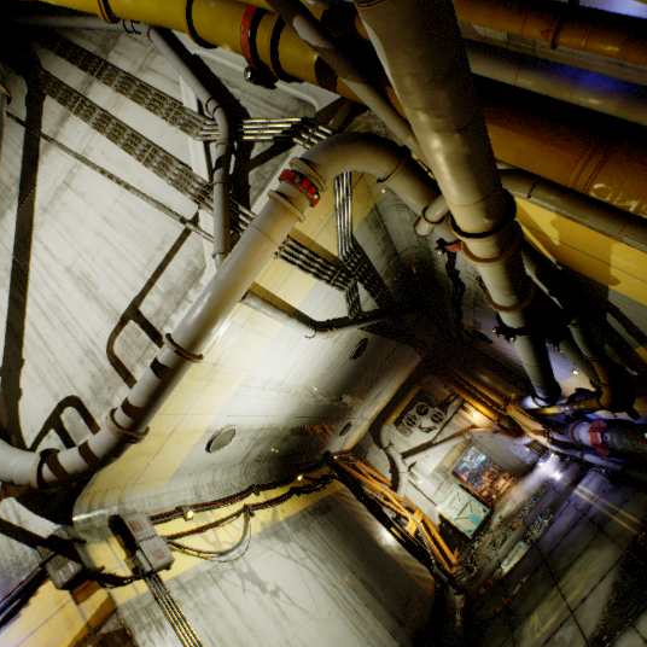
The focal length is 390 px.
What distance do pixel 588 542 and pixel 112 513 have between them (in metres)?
9.89

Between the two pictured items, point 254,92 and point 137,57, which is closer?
point 254,92

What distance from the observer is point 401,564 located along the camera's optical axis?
43.7ft

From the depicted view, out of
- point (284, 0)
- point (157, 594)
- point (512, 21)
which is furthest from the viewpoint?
point (157, 594)

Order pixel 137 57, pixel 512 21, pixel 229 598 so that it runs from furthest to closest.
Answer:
pixel 137 57 > pixel 229 598 > pixel 512 21

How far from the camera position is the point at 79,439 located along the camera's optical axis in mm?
6328

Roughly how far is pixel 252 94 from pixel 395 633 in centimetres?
1244

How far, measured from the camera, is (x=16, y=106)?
9.58m

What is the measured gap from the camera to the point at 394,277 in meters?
11.3

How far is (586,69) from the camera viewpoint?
3.79m

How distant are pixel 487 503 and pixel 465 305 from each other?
1287 centimetres

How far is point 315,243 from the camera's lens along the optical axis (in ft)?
23.7

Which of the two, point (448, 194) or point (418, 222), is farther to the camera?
point (418, 222)

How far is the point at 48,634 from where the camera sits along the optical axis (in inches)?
205

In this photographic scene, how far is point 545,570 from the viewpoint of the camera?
959 centimetres

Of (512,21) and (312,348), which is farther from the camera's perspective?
(312,348)

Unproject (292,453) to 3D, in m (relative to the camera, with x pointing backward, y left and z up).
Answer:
(-14.11, 1.18, -4.79)

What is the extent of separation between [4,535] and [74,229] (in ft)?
18.5

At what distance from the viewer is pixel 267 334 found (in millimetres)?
7824

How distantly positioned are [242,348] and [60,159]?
19.9ft

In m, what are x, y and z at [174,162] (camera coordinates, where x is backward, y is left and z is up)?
(-6.81, 2.70, 2.89)

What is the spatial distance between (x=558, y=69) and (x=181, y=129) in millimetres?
5892

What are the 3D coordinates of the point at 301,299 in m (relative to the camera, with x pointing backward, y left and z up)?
(-8.03, 0.49, 0.48)
